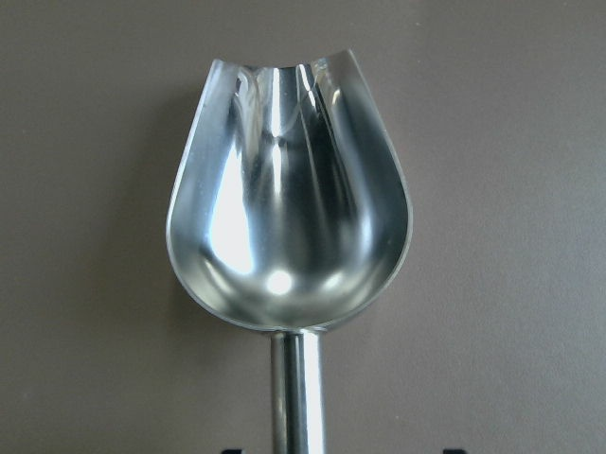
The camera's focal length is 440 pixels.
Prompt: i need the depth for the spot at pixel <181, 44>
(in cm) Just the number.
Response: 24.3

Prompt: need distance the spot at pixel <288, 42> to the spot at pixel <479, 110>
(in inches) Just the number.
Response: 4.2

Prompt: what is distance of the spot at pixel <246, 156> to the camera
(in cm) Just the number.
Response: 20.7

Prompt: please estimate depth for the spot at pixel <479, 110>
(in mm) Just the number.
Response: 223

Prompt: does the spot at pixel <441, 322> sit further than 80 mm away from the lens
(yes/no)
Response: yes

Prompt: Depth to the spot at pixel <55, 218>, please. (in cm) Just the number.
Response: 22.1

